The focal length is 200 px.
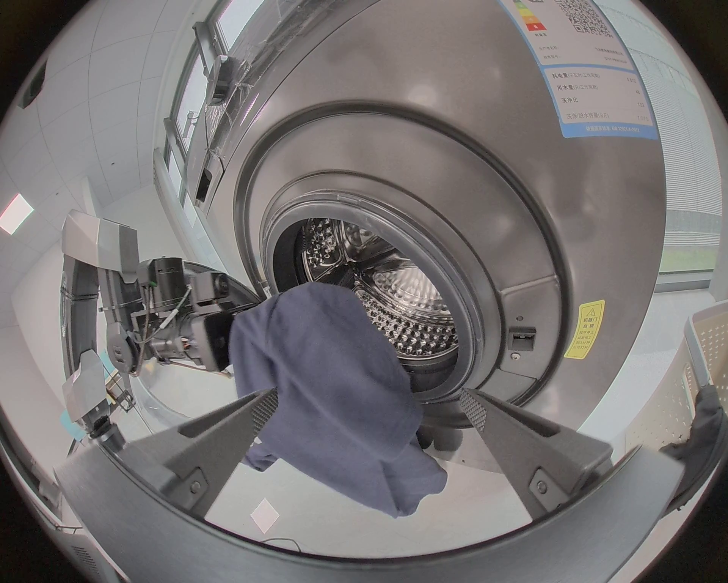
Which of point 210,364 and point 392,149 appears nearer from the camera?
point 392,149

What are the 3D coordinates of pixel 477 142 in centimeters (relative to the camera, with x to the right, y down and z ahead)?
(5.9, -7.8, 7.9)

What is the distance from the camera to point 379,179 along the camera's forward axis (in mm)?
129

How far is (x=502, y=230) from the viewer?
0.10 m

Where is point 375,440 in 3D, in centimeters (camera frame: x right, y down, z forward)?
(0.9, 12.9, 14.5)

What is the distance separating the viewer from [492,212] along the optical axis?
3.90 inches

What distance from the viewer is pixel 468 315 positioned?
146mm

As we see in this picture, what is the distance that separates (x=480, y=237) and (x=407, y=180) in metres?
0.06

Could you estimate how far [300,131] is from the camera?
5.08 inches

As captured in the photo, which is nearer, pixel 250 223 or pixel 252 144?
pixel 252 144

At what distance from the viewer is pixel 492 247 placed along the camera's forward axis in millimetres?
112

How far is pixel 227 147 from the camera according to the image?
0.17 metres

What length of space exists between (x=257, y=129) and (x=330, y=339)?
21.1 cm

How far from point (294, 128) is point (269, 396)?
0.19 m

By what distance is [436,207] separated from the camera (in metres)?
0.12

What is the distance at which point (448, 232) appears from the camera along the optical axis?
0.411 ft

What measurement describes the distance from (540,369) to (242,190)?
37.7cm

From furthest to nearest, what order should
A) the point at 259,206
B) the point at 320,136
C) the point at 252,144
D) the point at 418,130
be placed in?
the point at 259,206 → the point at 252,144 → the point at 320,136 → the point at 418,130

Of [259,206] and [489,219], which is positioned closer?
[489,219]

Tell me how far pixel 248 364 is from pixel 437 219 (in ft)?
0.62

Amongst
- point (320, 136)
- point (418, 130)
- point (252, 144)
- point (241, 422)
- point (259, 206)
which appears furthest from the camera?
point (259, 206)

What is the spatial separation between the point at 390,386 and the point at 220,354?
159 mm

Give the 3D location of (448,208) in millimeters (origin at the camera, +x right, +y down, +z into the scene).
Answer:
(54, -53, 115)
